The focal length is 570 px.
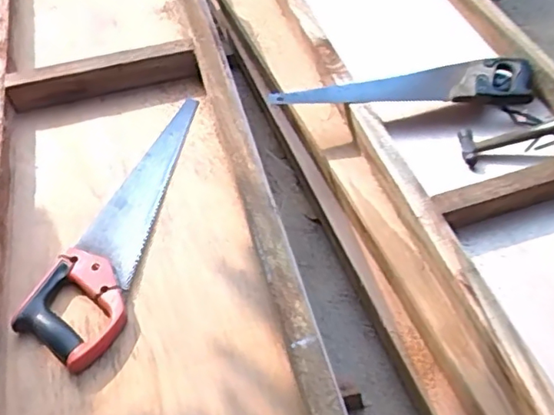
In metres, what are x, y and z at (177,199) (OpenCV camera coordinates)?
(-0.151, -0.013, 0.863)

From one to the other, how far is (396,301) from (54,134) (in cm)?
64.0

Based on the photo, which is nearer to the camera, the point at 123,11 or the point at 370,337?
the point at 370,337

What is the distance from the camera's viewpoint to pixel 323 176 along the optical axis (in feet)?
3.70

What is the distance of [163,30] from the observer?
3.826 ft

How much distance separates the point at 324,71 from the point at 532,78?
393 mm

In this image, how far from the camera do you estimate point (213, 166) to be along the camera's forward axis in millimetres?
896

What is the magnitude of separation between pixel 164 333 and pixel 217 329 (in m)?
0.07

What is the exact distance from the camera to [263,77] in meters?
1.35

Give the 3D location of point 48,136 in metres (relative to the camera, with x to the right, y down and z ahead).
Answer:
(-0.389, -0.120, 0.969)

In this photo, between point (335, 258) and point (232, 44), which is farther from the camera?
point (232, 44)

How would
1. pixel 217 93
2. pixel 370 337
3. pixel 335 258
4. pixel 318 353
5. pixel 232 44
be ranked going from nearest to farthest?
1. pixel 318 353
2. pixel 217 93
3. pixel 370 337
4. pixel 335 258
5. pixel 232 44

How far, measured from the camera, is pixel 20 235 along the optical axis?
31.90 inches

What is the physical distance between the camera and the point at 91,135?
970mm

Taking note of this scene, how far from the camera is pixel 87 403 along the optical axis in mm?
655

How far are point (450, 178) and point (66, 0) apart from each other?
0.91m

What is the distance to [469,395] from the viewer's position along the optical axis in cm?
84.4

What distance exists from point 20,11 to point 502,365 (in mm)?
1162

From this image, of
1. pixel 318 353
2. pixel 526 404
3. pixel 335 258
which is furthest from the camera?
pixel 335 258

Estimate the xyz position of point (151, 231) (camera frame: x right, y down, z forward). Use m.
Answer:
(-0.180, 0.034, 0.819)

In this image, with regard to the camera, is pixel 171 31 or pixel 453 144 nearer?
pixel 453 144

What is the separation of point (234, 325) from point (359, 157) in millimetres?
467

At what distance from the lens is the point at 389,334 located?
0.94m
